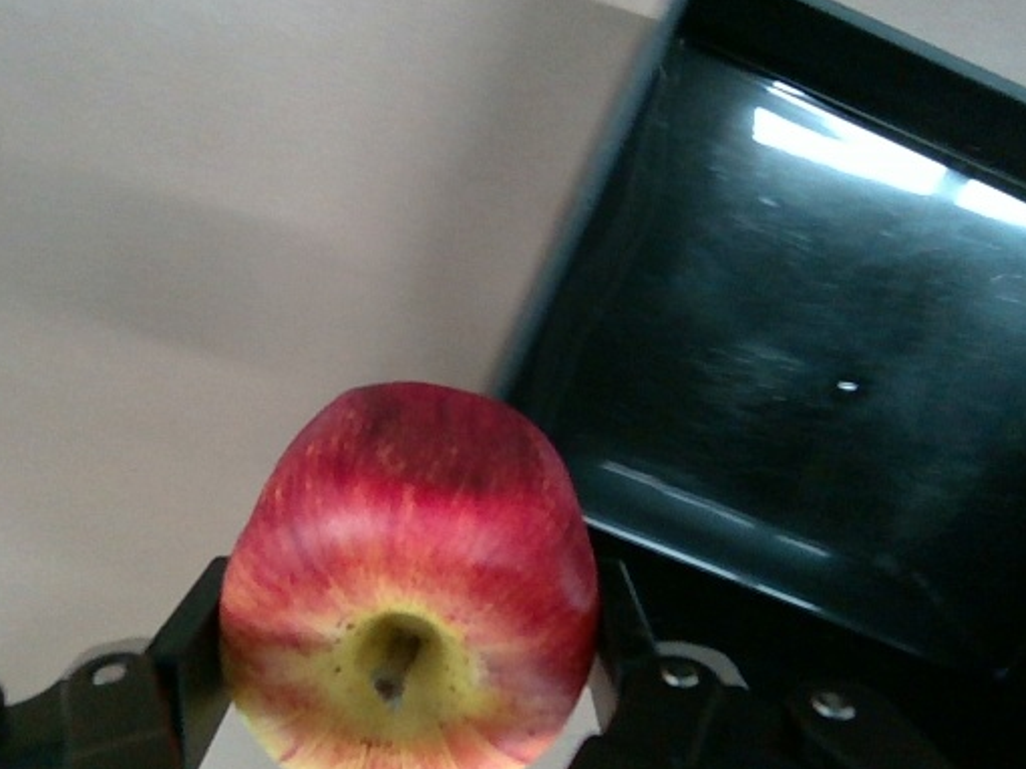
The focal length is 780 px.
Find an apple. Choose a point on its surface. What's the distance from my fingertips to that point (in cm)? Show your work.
Where the fingertips would meet: pixel (416, 617), depth: about 16.4 cm
Apple: pixel (413, 586), depth: about 12.2 cm
Forward = object depth - fingertip depth = 12.2 - 16.4 = -4.2 cm
Right of the fingertips: about 0.2 cm
Down from the fingertips: about -2.1 cm
Total distance = sqrt(forward^2 + right^2 + down^2) = sqrt((-4.2)^2 + 0.2^2 + (-2.1)^2) = 4.7 cm
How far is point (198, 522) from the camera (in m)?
0.40
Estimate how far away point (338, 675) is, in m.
0.13
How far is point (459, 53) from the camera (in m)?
0.32
